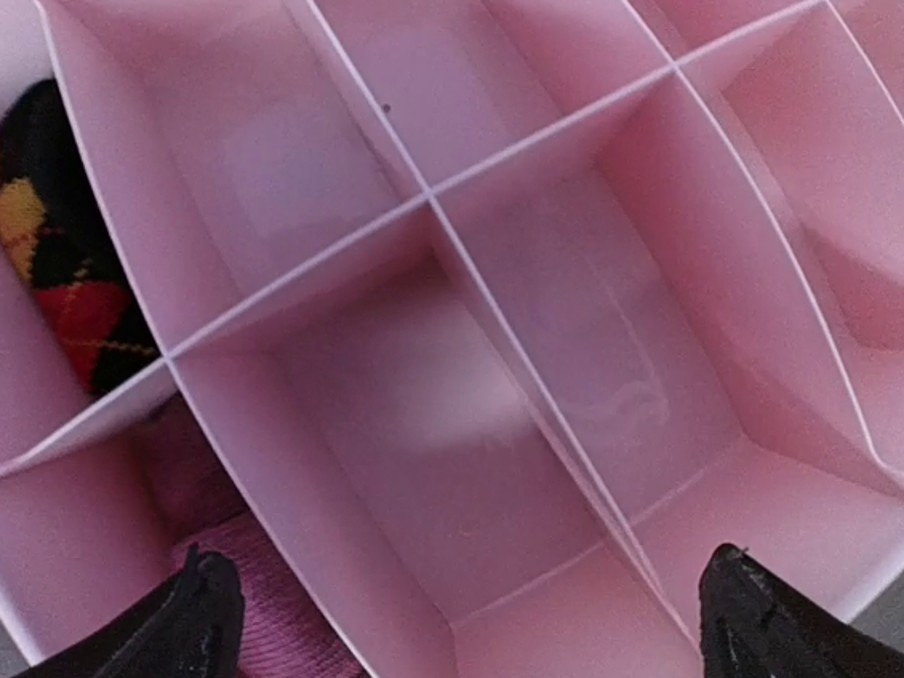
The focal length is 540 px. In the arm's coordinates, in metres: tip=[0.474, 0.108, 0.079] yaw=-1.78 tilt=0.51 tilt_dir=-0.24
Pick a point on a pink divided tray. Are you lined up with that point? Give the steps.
Pink divided tray: at (538, 234)
Spot straight below the gripper: (462, 455)
Error right in the picture ≈ 0.034 m
Error up in the picture ≈ 0.095 m
Picture right, in the arm's axes = (cos(yaw), sin(yaw)) = (cos(-1.78), sin(-1.78)) = (-0.208, -0.978)
Picture up, in the arm's axes = (-sin(yaw), cos(yaw)) = (0.978, -0.208)
Move = error right × picture right + error up × picture up = 0.034 × (-0.208, -0.978) + 0.095 × (0.978, -0.208) = (0.086, -0.053) m
New position = tip + move = (0.474, 0.108) + (0.086, -0.053) = (0.560, 0.055) m
Length of the move = √(0.086² + (-0.053)²) = 0.101 m
Lined up (within 0.02 m)? 0.101 ≥ 0.02, so no
